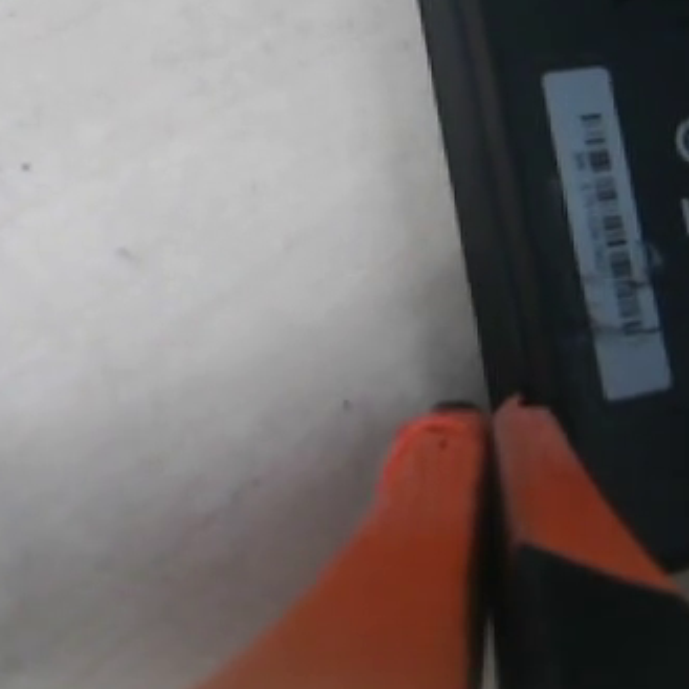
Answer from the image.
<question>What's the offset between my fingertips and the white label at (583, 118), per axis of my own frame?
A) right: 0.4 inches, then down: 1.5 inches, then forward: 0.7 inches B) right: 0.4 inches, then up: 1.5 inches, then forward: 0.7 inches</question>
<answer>B</answer>
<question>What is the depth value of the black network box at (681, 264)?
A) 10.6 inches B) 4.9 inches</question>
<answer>B</answer>
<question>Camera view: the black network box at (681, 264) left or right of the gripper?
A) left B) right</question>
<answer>B</answer>
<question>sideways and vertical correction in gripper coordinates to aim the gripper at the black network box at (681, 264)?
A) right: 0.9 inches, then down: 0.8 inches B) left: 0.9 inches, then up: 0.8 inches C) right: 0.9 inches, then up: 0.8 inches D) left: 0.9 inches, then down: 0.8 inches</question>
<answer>C</answer>
